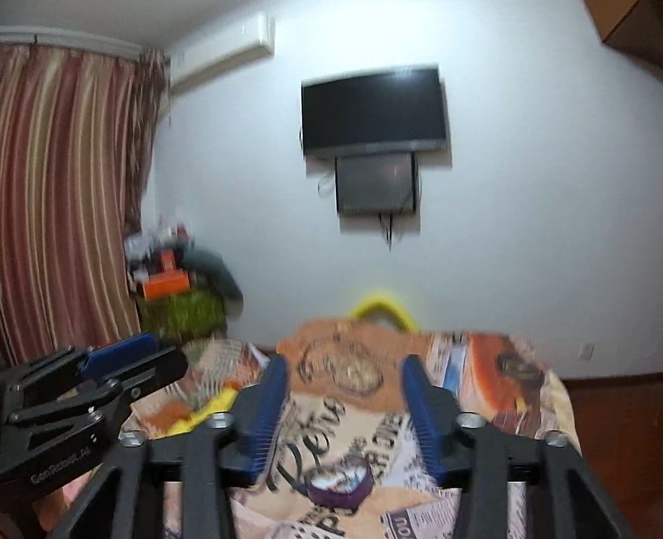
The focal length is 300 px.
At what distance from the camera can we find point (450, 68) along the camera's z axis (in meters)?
1.22

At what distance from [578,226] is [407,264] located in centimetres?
95.0

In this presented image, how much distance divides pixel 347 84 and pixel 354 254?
0.91m

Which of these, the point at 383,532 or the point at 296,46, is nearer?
the point at 383,532

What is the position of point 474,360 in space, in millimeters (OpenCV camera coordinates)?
(395, 247, 742)

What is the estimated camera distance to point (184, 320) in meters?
1.59

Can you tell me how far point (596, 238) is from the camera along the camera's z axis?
3.609 feet

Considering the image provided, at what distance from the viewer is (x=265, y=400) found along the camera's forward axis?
0.09m

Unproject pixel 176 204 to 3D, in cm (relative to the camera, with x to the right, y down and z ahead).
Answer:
(-114.2, -49.3, 198.8)

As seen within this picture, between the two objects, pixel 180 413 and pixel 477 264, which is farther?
pixel 477 264

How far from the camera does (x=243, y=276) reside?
187.2 centimetres

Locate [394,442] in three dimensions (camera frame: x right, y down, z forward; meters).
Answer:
(0.110, 0.303, 0.464)

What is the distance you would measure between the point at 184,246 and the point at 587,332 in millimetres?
2384

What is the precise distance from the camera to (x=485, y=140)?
4.078ft

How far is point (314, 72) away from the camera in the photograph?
4.837 feet

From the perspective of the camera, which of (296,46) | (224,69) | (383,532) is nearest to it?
(383,532)

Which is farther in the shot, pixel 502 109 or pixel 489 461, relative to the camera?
pixel 502 109

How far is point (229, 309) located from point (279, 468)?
5.465 ft

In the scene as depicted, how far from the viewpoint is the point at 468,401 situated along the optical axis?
62.8 centimetres

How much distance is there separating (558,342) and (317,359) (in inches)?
53.88

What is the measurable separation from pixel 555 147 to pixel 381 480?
1.57 m

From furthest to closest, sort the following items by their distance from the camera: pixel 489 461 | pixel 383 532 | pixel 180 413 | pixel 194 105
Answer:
pixel 194 105 > pixel 180 413 > pixel 383 532 > pixel 489 461

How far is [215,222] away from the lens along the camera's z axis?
187.9 cm
